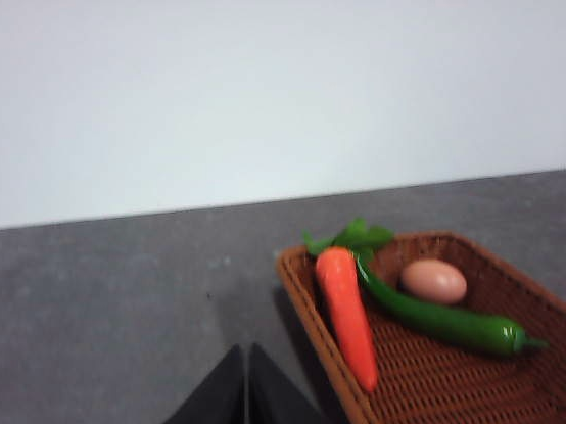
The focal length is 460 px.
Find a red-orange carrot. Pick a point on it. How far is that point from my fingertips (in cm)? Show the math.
Where the fingertips would meet: at (250, 357), depth ≈ 12.3 cm
Red-orange carrot: at (335, 263), depth ≈ 41.6 cm
Ahead = object depth - fingertip depth = 41.6 - 12.3 = 29.3 cm
Right of the fingertips ≈ 7.9 cm
Down from the fingertips ≈ -1.4 cm
Straight-line distance = √(ahead² + right² + down²) = √(29.3² + 7.9² + (-1.4)²) = 30.4 cm
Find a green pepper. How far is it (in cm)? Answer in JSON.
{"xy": [491, 334], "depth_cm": 35.6}
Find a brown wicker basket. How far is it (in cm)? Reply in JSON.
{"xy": [454, 416], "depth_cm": 32.3}
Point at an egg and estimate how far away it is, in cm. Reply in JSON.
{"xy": [433, 280], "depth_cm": 42.5}
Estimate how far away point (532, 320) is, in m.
0.364
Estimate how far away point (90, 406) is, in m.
0.367
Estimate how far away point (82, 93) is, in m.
0.665
